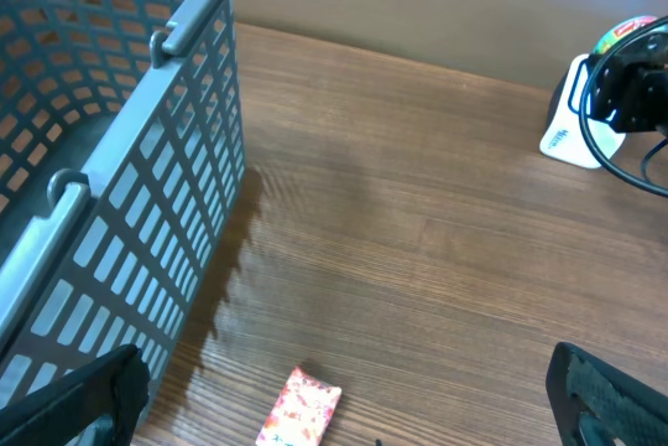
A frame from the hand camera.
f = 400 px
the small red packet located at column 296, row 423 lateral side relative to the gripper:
Left.
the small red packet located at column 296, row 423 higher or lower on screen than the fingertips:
Lower.
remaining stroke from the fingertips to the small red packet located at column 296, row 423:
168mm.
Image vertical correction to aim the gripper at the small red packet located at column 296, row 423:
Down.
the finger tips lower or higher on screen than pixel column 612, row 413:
Higher.
